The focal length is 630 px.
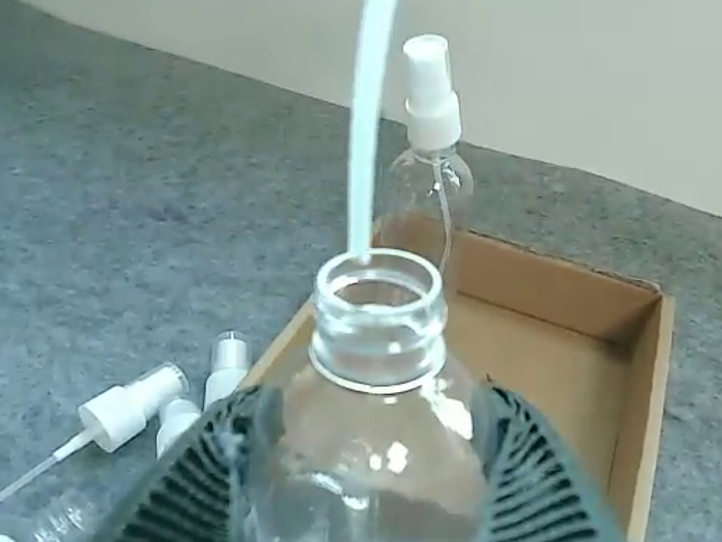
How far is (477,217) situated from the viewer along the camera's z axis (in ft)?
1.370

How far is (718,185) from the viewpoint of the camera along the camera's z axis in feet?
1.396

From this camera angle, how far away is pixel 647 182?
1.472 ft

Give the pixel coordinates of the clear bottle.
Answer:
(367, 432)

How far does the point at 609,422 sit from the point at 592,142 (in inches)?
9.44

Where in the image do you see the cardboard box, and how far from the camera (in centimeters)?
[561,279], 31.9 centimeters

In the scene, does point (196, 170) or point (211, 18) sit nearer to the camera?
point (196, 170)

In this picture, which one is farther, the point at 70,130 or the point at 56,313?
the point at 70,130

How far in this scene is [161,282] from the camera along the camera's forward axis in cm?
35.2

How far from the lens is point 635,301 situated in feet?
1.008

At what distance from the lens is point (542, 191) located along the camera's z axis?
446mm

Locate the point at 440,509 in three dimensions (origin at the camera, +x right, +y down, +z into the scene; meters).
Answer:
(0.013, 0.039, 0.104)

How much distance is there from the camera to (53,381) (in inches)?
11.64

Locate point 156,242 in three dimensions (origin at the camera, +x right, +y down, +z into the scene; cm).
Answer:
(-12.0, -1.6, 38.0)

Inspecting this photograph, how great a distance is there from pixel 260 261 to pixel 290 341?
116 mm

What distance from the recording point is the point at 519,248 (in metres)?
0.325

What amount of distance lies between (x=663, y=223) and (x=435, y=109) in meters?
0.250

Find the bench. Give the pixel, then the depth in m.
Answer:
(87, 193), 0.415 m

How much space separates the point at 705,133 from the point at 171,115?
0.392 m

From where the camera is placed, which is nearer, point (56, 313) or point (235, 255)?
point (56, 313)
